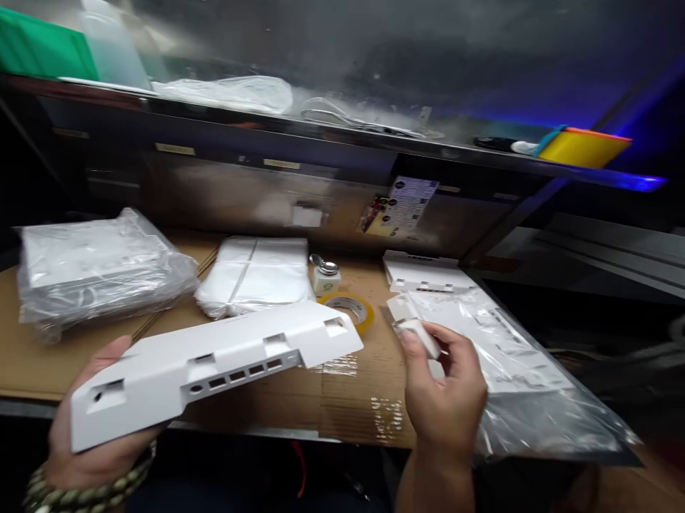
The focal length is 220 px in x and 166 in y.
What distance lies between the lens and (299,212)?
0.553 meters

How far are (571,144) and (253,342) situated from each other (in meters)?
0.575

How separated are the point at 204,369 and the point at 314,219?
1.495ft

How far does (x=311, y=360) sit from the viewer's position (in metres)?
0.207

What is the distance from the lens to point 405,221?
1.913 ft

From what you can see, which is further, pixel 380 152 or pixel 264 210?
pixel 264 210

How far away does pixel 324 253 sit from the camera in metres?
0.628

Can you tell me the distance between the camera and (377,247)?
2.250ft

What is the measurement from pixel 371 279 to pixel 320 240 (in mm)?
205

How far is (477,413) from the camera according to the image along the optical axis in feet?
0.631

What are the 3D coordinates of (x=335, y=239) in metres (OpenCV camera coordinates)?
(-0.022, -0.068, 0.662)

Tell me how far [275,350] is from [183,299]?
1.031ft

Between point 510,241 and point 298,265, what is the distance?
756 millimetres

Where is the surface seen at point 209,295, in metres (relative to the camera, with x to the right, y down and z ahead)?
(-0.244, 0.095, 0.389)

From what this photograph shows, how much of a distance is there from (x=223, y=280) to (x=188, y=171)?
0.470 m

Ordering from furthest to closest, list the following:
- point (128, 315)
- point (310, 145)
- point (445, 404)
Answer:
1. point (310, 145)
2. point (128, 315)
3. point (445, 404)

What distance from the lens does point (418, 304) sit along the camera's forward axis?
17.69 inches

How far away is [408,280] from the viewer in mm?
571

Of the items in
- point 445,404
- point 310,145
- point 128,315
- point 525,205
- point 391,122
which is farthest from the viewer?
point 525,205

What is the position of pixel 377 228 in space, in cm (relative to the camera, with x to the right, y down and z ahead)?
(9.1, -9.9, 60.7)

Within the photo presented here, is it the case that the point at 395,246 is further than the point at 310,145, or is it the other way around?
the point at 395,246

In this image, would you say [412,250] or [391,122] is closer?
[391,122]

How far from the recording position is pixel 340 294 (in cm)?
45.1
